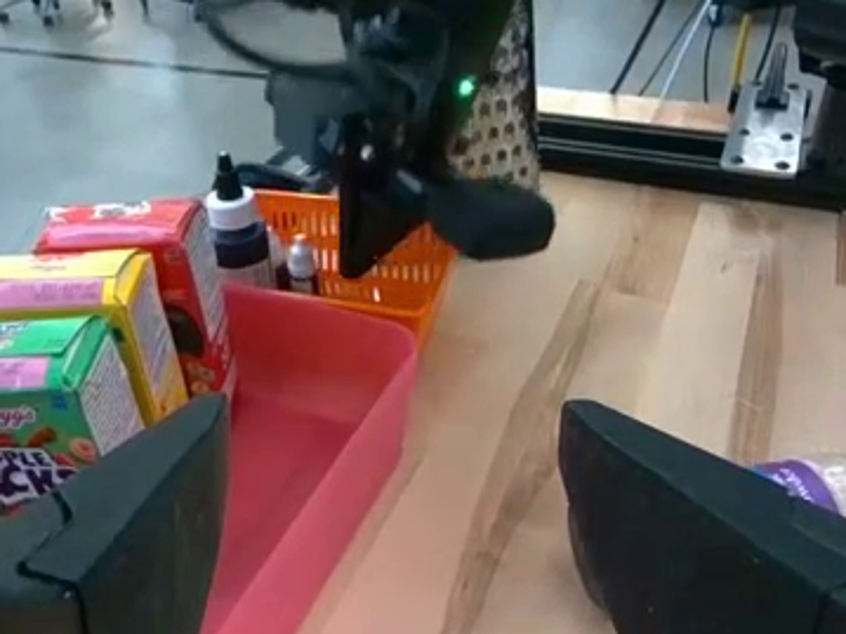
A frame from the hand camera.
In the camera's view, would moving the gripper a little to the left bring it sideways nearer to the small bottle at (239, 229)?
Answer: Yes.
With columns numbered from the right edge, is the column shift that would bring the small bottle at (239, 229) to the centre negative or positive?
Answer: Negative.
